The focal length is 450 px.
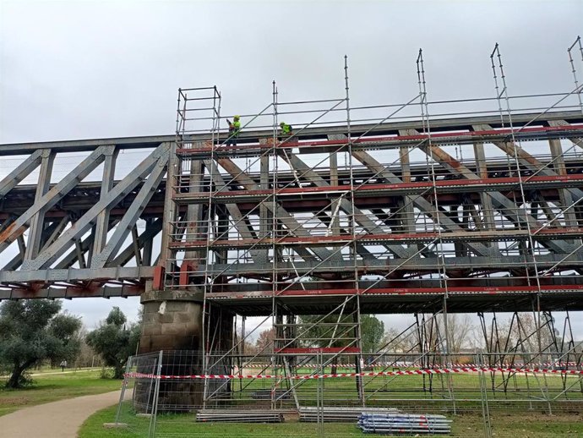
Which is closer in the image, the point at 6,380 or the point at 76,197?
the point at 76,197

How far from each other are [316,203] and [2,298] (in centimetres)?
1457

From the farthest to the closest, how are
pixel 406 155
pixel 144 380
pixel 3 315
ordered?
pixel 3 315 > pixel 406 155 > pixel 144 380

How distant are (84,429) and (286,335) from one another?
31.0 feet

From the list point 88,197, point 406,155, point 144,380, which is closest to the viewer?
point 144,380

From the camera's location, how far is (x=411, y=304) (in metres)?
17.6

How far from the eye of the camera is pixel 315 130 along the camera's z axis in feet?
61.2

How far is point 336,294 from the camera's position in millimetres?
15227

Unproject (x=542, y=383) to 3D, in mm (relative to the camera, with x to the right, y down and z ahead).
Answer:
(16591, 10883, 29672)

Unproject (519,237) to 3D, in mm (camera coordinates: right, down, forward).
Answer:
(7806, 623, 15359)

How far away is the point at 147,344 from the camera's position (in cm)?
1541

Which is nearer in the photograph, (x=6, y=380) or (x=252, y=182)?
(x=252, y=182)

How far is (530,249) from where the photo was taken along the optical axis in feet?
53.9

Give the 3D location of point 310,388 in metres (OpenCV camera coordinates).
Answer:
(0.91, 8.11, 21.44)

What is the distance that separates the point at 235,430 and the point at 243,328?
8692 millimetres

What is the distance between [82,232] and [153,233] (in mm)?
3817

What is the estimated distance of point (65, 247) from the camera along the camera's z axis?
60.1 feet

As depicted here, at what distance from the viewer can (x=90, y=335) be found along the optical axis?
44.2 metres

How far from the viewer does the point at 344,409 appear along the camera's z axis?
1304 cm

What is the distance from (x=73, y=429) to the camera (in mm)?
11867

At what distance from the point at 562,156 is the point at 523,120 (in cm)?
236

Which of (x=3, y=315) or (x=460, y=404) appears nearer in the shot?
(x=460, y=404)

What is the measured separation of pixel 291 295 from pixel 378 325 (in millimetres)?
38148
